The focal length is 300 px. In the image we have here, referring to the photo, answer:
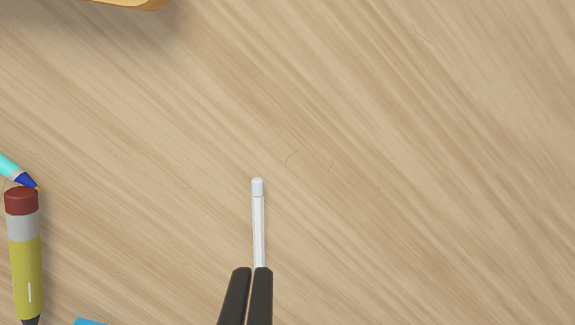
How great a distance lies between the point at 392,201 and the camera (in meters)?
0.18

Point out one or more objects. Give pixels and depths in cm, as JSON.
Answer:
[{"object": "pencil", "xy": [258, 221], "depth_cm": 18.3}, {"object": "marker", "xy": [25, 252], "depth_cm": 18.5}]

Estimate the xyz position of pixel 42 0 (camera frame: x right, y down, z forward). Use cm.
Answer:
(-12.0, -8.0, 14.7)

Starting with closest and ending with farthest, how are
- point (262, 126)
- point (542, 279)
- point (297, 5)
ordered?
point (297, 5), point (262, 126), point (542, 279)

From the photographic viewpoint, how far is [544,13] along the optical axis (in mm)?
148

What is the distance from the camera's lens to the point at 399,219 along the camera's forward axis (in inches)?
7.46

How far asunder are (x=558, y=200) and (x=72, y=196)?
0.979ft

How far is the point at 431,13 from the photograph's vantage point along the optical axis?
0.15 metres

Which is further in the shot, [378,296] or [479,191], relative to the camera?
[378,296]

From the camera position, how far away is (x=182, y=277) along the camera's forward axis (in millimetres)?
207

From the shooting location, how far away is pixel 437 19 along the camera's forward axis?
0.489 ft

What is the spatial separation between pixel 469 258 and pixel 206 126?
18.9 cm

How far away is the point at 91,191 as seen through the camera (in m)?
0.18

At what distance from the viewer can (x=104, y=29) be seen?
0.15 metres

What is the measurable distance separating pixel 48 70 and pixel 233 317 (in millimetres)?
168

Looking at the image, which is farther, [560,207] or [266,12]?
[560,207]

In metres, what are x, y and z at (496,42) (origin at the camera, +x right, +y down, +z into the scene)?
(0.106, -0.061, 0.152)

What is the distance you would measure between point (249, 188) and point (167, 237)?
0.07 meters
